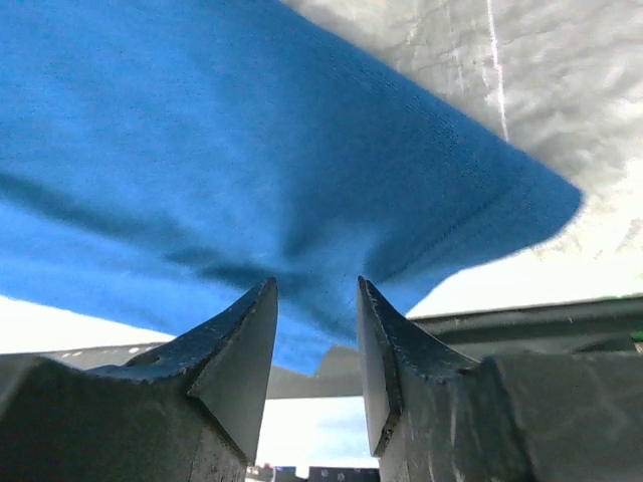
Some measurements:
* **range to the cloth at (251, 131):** 10.9 cm
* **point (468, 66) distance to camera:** 9.5 cm
